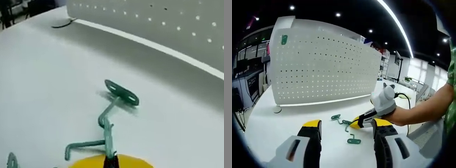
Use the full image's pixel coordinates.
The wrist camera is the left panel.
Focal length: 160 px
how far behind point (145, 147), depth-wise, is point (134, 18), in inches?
5.1 inches

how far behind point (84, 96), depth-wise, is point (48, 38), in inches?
5.0 inches

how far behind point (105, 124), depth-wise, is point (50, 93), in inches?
1.6 inches

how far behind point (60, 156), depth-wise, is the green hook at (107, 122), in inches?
1.0 inches

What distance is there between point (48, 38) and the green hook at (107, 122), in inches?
9.7 inches

